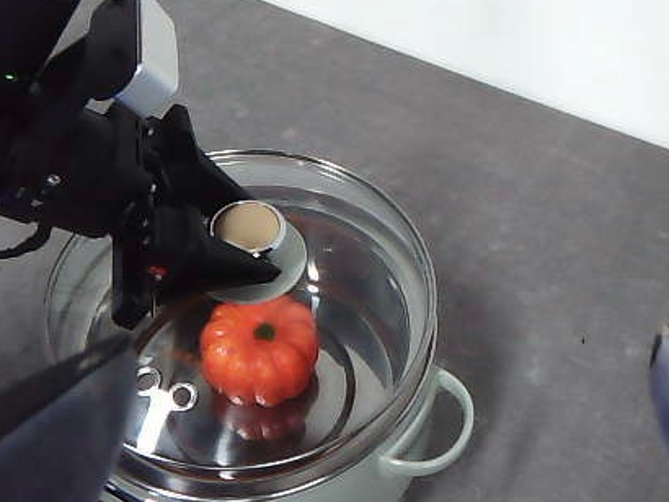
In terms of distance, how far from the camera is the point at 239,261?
41.6cm

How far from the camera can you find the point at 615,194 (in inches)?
28.75

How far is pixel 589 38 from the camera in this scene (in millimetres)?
753

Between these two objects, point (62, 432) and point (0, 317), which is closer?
point (62, 432)

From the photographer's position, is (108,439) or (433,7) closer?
(108,439)

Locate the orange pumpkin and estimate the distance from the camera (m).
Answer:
[256,347], 0.493 m

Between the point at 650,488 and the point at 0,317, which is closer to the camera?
the point at 650,488

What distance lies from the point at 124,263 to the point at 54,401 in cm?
28.9

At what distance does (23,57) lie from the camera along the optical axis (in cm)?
31.2

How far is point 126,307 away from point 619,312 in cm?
43.7

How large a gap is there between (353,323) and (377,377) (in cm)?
4.5

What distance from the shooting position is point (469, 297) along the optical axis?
0.651 m

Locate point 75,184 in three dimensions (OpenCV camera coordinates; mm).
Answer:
(-120, -31, 355)

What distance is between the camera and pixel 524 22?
782 mm

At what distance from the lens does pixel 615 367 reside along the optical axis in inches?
23.74

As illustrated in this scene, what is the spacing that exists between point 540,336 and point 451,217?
15.2 centimetres

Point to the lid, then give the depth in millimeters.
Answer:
(369, 264), 533 millimeters

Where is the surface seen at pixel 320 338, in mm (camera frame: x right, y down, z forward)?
(-10, 67, 574)

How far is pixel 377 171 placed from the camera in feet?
2.469
